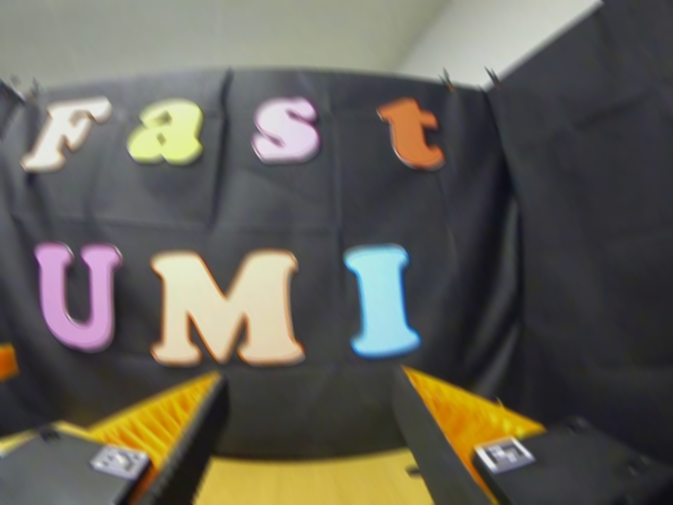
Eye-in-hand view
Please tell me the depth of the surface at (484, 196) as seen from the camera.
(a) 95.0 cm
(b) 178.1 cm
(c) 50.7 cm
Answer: a
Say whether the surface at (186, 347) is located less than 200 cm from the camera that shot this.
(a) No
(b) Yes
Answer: b
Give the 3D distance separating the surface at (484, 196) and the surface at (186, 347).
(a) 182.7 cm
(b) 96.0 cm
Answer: b
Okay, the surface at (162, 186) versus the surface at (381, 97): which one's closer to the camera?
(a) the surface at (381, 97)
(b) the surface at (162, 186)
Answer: b
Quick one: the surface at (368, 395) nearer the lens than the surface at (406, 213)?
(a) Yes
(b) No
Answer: a
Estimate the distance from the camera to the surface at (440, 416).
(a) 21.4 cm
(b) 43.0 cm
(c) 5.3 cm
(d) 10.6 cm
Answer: d
